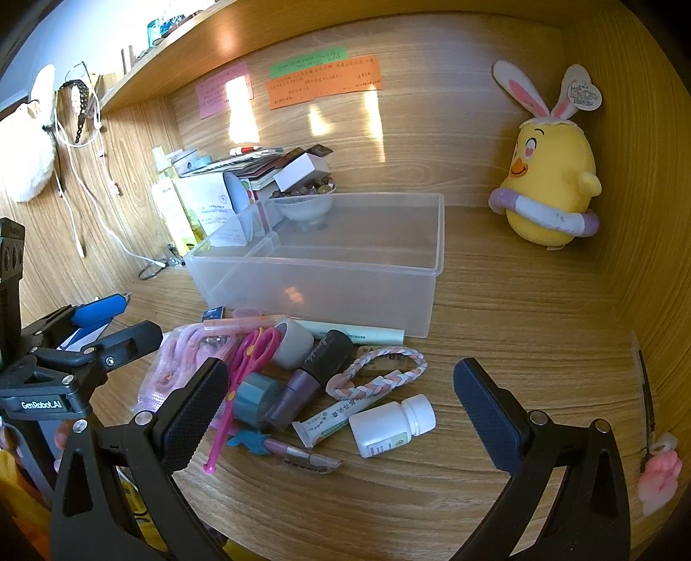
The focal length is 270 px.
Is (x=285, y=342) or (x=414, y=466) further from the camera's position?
(x=285, y=342)

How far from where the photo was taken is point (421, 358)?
0.609 ft

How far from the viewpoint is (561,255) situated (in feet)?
0.87

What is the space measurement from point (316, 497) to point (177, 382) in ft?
0.45

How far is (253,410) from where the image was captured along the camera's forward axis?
0.15 meters

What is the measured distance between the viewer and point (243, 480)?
13.9 cm

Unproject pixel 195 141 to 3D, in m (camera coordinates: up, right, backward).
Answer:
(0.334, -0.331, -0.478)

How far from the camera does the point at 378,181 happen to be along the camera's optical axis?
43.9 centimetres

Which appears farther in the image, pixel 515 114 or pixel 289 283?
pixel 515 114

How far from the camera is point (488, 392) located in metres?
0.08

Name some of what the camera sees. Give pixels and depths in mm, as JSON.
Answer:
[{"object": "small pale bowl", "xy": [302, 207], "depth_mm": 353}, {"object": "yellow plush chick", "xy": [549, 190], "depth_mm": 217}, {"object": "dark round-capped bottle", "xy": [311, 380], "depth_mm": 179}, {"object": "white pill bottle", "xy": [391, 425], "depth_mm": 138}, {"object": "pale green tube", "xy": [359, 332], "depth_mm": 218}, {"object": "flat squeezed tube", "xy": [337, 419], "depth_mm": 161}]

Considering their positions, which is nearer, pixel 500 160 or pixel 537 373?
pixel 537 373

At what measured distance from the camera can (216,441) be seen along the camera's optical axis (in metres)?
0.14

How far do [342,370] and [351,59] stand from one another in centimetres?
44.3

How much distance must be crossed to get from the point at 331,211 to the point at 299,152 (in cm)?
14.8

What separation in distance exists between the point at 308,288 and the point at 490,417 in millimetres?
177

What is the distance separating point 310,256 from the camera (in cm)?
35.8

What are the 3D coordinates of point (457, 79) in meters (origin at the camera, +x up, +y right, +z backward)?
(0.316, 0.177, -0.284)
